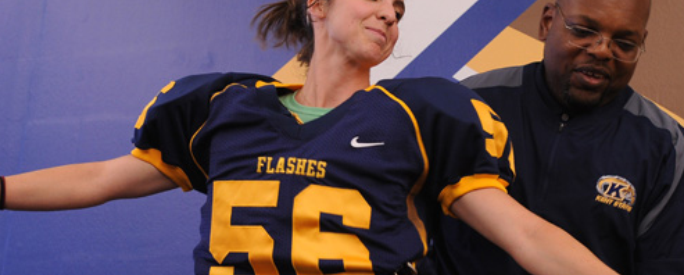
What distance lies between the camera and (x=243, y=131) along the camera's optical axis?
1333 mm

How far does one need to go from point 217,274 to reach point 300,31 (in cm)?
59

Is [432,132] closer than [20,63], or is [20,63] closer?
[432,132]

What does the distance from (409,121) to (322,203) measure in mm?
183

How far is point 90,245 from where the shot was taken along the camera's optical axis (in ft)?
7.62

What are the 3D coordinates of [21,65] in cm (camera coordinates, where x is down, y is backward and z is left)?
(-21, -253, 95)

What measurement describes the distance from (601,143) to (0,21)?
189 cm

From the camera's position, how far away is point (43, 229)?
2382 mm

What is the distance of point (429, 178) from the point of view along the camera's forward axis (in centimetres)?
128

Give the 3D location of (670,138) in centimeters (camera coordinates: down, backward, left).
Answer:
(0, -152, -60)

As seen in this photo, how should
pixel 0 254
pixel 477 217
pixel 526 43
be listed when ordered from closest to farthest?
pixel 477 217
pixel 526 43
pixel 0 254

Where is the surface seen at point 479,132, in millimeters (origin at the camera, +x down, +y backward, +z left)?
(-7, -1229, -202)

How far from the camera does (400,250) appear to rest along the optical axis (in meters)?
1.21

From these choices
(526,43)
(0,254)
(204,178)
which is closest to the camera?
(204,178)

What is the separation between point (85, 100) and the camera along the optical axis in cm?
243

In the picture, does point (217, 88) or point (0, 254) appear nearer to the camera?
point (217, 88)

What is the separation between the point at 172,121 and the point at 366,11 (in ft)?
1.24

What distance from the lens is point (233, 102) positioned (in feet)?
4.49

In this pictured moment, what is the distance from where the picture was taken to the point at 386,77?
213cm

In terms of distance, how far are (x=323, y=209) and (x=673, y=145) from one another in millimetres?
707

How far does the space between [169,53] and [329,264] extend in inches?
53.3

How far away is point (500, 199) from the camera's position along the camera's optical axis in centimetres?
120
